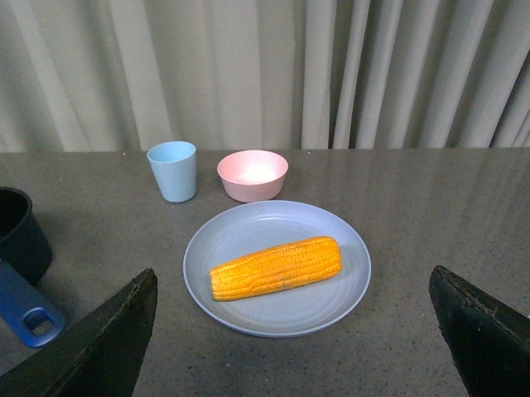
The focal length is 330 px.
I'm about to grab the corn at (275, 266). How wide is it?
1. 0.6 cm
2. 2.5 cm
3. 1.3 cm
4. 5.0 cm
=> 4. 5.0 cm
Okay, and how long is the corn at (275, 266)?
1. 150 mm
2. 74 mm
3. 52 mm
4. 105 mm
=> 1. 150 mm
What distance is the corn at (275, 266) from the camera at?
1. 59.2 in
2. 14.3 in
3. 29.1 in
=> 2. 14.3 in
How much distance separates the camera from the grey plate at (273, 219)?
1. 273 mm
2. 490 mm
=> 2. 490 mm
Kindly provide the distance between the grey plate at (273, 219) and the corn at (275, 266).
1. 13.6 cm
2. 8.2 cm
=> 1. 13.6 cm
